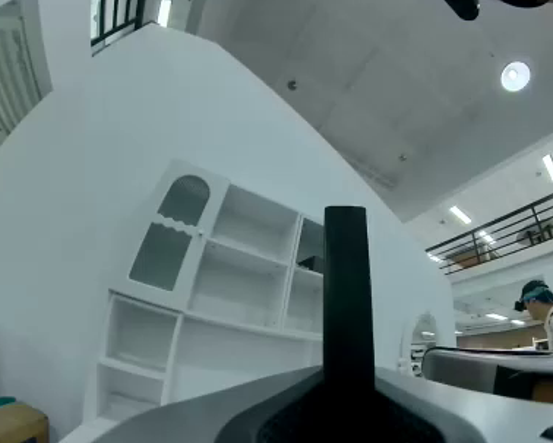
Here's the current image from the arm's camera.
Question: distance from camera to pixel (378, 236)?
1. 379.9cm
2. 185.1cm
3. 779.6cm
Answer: 2

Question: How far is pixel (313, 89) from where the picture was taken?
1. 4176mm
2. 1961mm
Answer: 1

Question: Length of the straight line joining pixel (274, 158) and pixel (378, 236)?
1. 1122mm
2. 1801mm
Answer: 1

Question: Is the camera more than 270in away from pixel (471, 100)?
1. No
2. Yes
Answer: 1

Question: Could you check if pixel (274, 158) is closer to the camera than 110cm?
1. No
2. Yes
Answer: 1

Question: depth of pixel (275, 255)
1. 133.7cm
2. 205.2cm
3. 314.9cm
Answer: 1

